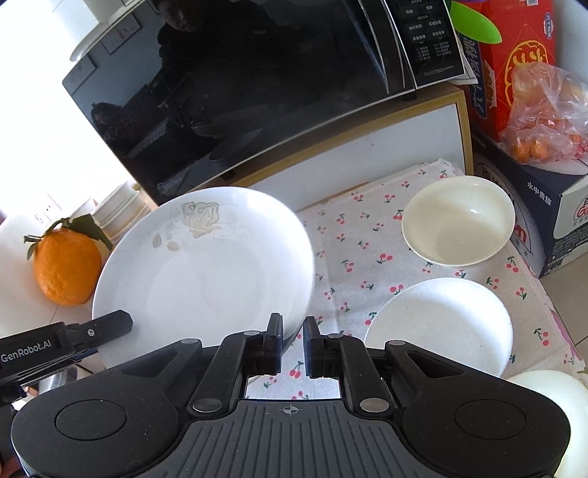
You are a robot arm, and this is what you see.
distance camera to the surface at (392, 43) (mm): 249
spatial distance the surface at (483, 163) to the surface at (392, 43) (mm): 440
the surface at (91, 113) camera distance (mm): 266
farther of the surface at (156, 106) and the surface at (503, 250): surface at (156, 106)
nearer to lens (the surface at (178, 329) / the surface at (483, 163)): surface at (178, 329)
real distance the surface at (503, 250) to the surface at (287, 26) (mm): 320
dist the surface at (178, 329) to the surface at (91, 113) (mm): 295
